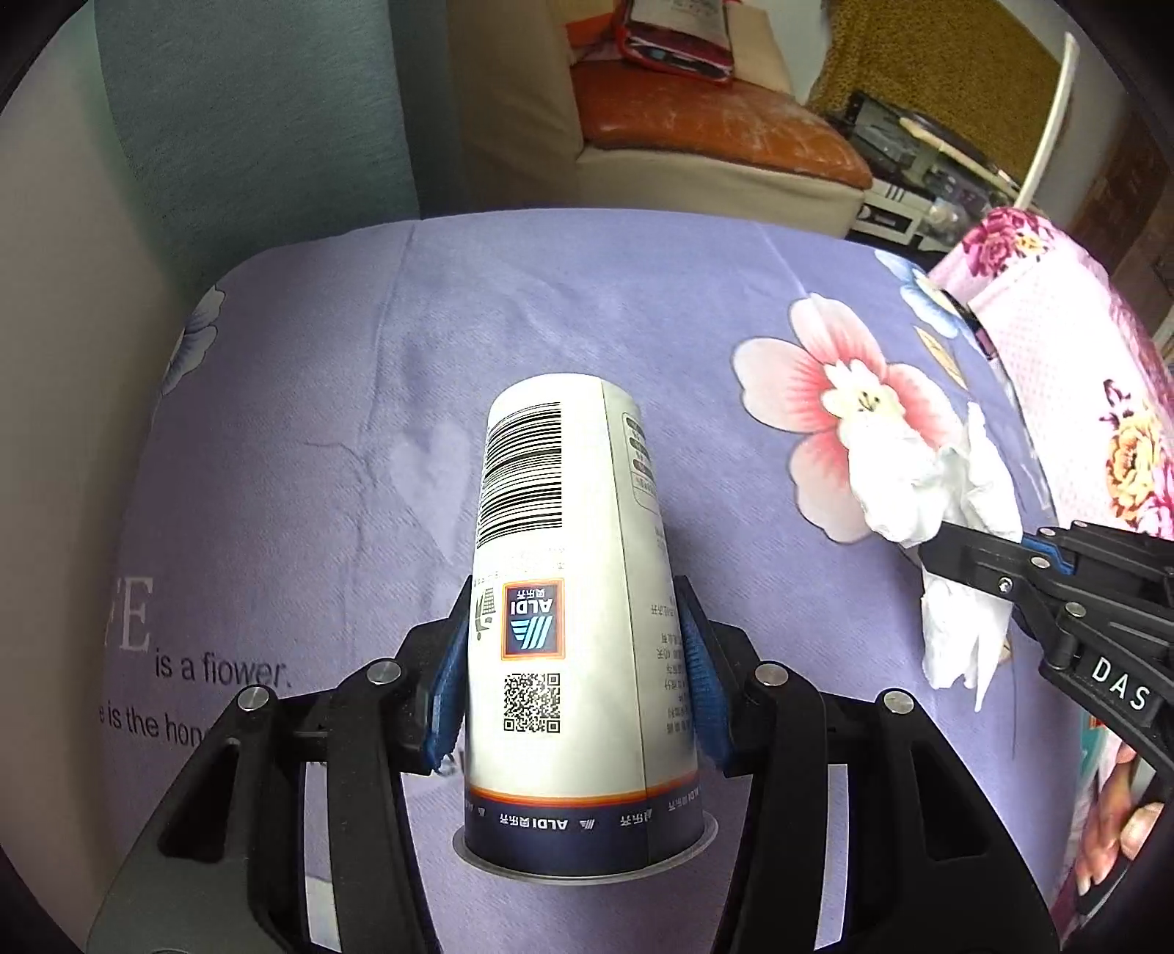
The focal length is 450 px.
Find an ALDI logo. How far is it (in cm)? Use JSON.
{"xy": [535, 620], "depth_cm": 8.0}
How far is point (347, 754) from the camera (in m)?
0.054
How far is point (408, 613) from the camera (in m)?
0.153
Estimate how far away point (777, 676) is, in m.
0.073
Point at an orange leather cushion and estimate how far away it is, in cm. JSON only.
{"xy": [704, 139], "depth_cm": 60.1}
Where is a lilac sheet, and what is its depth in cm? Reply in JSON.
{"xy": [308, 410], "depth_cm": 18.7}
